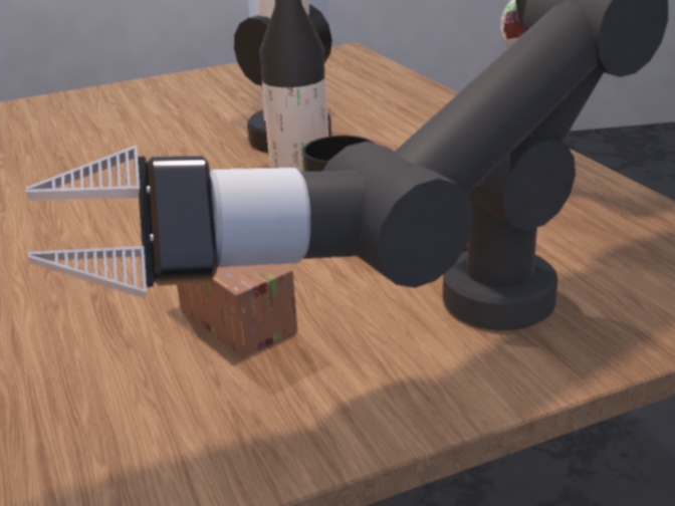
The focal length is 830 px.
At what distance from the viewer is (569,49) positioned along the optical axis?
2.226 feet

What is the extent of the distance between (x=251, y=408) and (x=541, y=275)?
303mm

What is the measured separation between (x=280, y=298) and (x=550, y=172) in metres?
0.263

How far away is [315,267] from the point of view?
0.898 m

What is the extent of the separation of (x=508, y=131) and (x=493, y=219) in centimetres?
12.3

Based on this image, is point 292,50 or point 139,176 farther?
point 292,50

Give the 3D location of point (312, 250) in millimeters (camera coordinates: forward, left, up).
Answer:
(582, 17, 2)

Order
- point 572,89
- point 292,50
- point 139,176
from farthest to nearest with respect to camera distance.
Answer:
point 292,50 > point 572,89 > point 139,176

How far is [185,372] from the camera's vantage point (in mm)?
741

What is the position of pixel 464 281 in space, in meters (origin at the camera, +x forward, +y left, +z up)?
(0.790, -0.120, -0.027)

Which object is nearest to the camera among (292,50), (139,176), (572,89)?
(139,176)

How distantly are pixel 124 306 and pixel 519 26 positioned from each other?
0.512 m

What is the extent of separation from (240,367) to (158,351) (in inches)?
3.36

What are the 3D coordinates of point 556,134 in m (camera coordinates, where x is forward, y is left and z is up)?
(0.726, -0.189, 0.103)

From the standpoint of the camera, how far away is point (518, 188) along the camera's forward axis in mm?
708

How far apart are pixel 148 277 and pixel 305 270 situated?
35.6 centimetres

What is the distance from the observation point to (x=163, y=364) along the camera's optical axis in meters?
0.753

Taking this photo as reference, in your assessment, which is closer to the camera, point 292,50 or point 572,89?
point 572,89

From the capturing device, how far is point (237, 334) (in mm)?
749

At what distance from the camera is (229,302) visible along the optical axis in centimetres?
74.0

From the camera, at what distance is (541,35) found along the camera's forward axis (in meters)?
0.683

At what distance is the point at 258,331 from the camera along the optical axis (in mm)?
757
